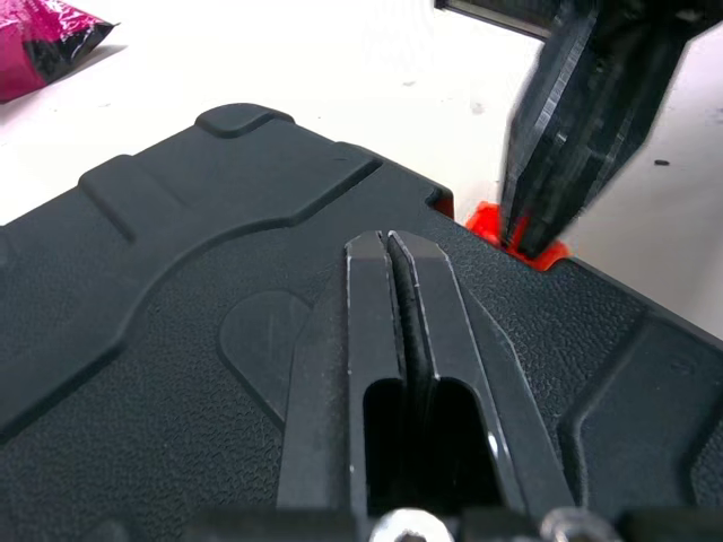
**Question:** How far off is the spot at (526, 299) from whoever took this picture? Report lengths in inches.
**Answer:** Approximately 4.3 in.

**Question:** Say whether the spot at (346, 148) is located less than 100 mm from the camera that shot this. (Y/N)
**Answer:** N

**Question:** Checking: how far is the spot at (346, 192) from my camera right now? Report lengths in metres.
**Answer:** About 0.148 m from the camera.

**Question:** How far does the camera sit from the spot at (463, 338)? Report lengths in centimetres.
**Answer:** The spot at (463, 338) sits about 6.3 cm away.

